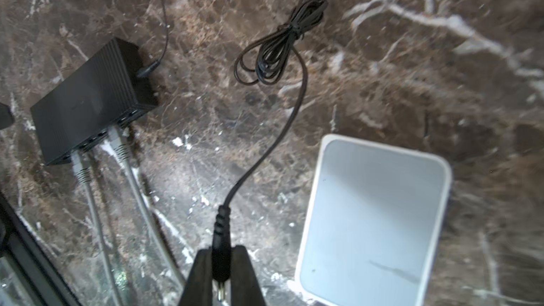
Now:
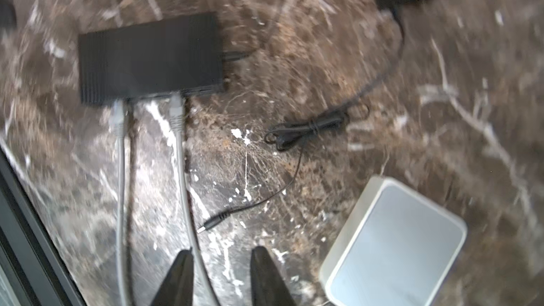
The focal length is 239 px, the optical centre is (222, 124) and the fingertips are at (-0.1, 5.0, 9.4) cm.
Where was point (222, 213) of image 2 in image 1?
[188, 226]
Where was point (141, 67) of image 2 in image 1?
[76, 115]
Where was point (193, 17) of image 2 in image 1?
[102, 50]
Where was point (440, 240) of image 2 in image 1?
[416, 187]
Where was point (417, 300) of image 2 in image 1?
[407, 273]
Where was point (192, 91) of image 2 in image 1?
[123, 118]
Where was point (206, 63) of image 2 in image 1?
[121, 89]
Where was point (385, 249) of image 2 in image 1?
[349, 219]
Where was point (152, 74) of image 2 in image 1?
[85, 117]
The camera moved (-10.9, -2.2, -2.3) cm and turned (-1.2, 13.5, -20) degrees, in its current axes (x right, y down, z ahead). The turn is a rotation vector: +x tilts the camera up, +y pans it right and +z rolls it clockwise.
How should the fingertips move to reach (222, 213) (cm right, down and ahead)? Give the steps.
In image 1: (188, 226)
Lens distortion: small
Without the rotation = (188, 226) rotated by (1.2, -13.5, 20) degrees = (93, 199)
Disparity in x = 93 - 222 = -129 px
Pixels from centre = 93 - 222 = -129 px
Depth = (focal length × move right - pixels from centre × move ahead) / disparity = (239 × (-10.9) - (-129) × (-2.3)) / (-129) = (-2605.1 - 296.7) / (-129) = -2901.8 / (-129) = 22.5 cm
Right of the camera ≈ 0.0 cm
Down from the camera ≈ 8.0 cm
Offset = (right, down, depth) - fingertips = (0.0, 8.0, 22.5) - (-0.1, 5.0, 9.4) = (0.1, 3.0, 13.1) cm
Between the fingers? no
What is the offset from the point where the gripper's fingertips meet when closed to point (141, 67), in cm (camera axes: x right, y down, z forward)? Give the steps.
In image 1: (76, 115)
Lens distortion: small
Without the rotation = (76, 115) rotated by (1.2, -13.5, 20) degrees = (1, 37)
Disparity in x = 1 - 141 = -140 px
Pixels from centre = 1 - 222 = -221 px
Depth = (focal length × move right - pixels from centre × move ahead) / disparity = (239 × (-10.9) - (-221) × (-2.3)) / (-140) = (-2605.1 - 508.3) / (-140) = -3113.4 / (-140) = 22.2 cm
Right of the camera ≈ -7.6 cm
Down from the camera ≈ -5.0 cm
Offset = (right, down, depth) - fingertips = (-7.6, -5.0, 22.2) - (-0.1, 5.0, 9.4) = (-7.5, -10.0, 12.8) cm
Between the fingers? no
